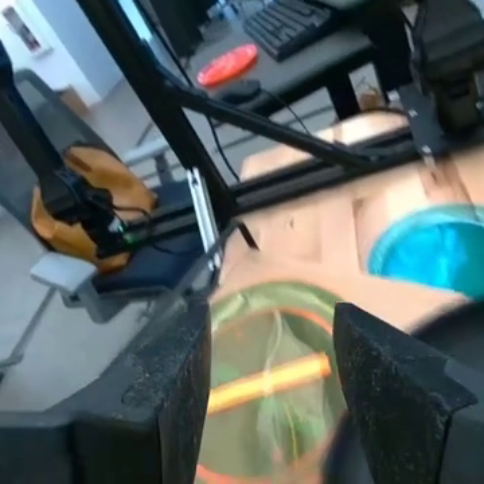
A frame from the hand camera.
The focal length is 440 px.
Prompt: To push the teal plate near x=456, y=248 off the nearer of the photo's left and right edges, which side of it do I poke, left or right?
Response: left

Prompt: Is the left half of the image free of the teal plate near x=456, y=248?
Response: yes

